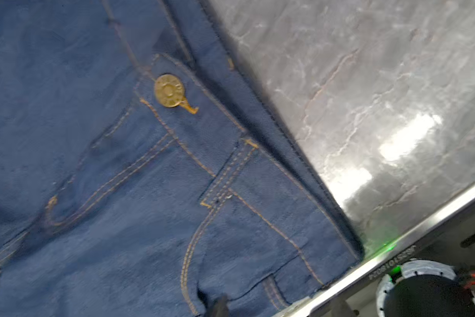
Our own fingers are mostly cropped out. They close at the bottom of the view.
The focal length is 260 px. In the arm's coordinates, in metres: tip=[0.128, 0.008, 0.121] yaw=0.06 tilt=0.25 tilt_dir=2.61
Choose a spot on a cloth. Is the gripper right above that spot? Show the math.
Cloth: at (132, 207)
Spot straight below the gripper: (303, 190)
Error right in the image ≈ -0.134 m
Error up in the image ≈ -0.018 m
Image right, in the arm's axes = (cos(yaw), sin(yaw)) = (cos(0.06), sin(0.06)) = (0.998, 0.060)
Image up, in the arm's axes = (-sin(yaw), cos(yaw)) = (-0.060, 0.998)
Move = error right × image right + error up × image up = -0.134 × (0.998, 0.060) + (-0.018) × (-0.060, 0.998) = (-0.133, -0.026) m
Target = tip + move = (0.128, 0.008) + (-0.133, -0.026) = (-0.005, -0.018) m
Length of the move = √((-0.133)² + (-0.026)²) = 0.136 m
Lined up (within 0.02 m)? 0.136 ≥ 0.02, so no
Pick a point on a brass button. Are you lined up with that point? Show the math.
Brass button: at (167, 85)
Spot straight below the gripper: (303, 190)
Error right in the image ≈ -0.099 m
Error up in the image ≈ 0.069 m
Image right, in the arm's axes = (cos(yaw), sin(yaw)) = (cos(0.06), sin(0.06)) = (0.998, 0.060)
Image up, in the arm's axes = (-sin(yaw), cos(yaw)) = (-0.060, 0.998)
Move = error right × image right + error up × image up = -0.099 × (0.998, 0.060) + 0.069 × (-0.060, 0.998) = (-0.103, 0.063) m
Target = tip + move = (0.128, 0.008) + (-0.103, 0.063) = (0.025, 0.071) m
Length of the move = √((-0.103)² + 0.063²) = 0.121 m
Lined up (within 0.02 m)? 0.121 ≥ 0.02, so no
